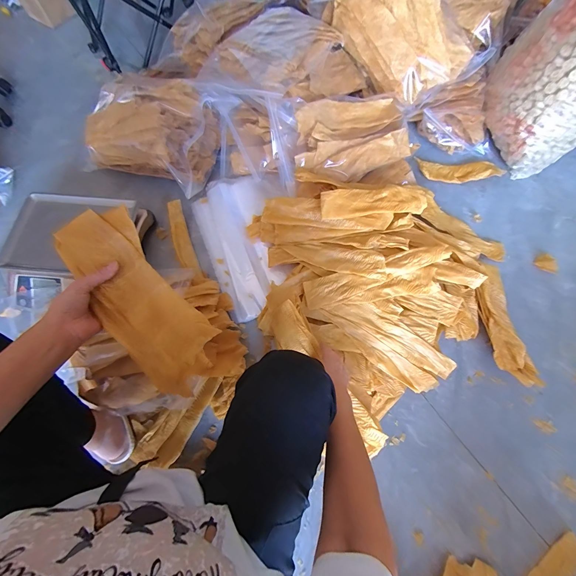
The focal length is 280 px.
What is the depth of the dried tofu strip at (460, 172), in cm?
94.8
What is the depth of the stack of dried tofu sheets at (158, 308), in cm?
42.6
